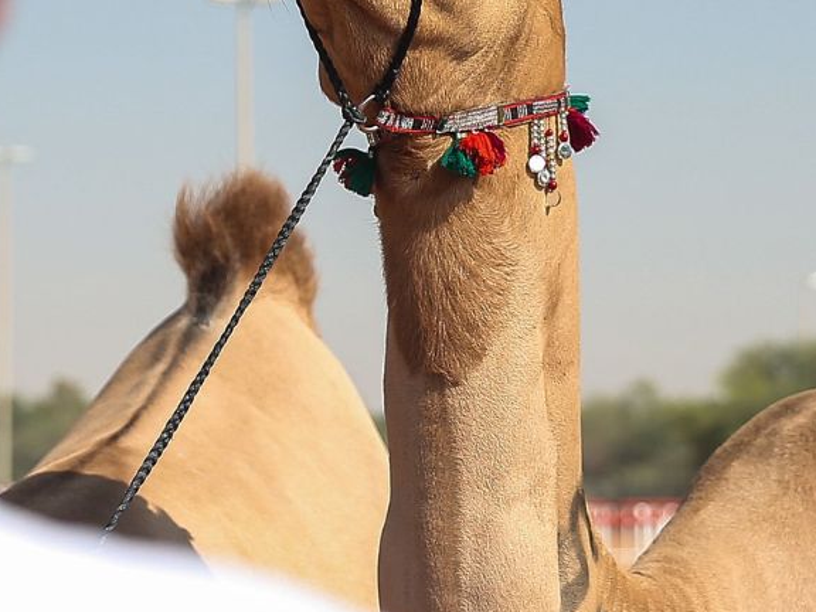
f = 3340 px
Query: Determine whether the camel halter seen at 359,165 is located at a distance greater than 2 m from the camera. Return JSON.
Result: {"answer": true}
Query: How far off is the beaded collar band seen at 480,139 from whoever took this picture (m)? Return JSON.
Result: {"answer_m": 3.42}
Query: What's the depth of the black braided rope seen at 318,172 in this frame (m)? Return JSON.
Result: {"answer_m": 3.42}
